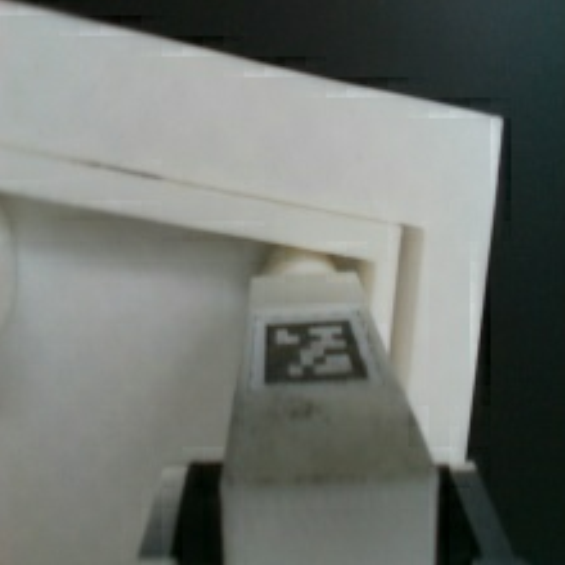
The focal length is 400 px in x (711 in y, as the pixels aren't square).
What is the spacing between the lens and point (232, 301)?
5.68 inches

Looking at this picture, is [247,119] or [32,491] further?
[32,491]

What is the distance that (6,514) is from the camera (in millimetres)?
152

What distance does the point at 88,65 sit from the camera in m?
0.11

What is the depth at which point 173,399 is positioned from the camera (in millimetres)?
148

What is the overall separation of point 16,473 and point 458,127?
0.536 feet

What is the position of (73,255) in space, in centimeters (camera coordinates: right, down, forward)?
(-7.1, -0.5, 14.0)

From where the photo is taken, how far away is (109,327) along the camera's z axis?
144 millimetres

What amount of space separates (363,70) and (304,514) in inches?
3.91

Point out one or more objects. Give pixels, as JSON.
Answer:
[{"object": "white leg", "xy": [317, 419]}]

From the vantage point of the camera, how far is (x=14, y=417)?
0.15 meters

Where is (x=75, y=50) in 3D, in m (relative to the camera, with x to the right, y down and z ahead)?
(-0.053, -0.034, 0.106)

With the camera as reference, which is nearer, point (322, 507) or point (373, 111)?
point (322, 507)

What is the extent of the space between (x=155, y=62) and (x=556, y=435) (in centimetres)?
16.2

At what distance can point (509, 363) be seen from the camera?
0.497 ft

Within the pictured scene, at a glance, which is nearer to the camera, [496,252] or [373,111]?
[373,111]

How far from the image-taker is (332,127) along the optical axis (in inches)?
4.34

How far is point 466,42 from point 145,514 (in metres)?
0.15
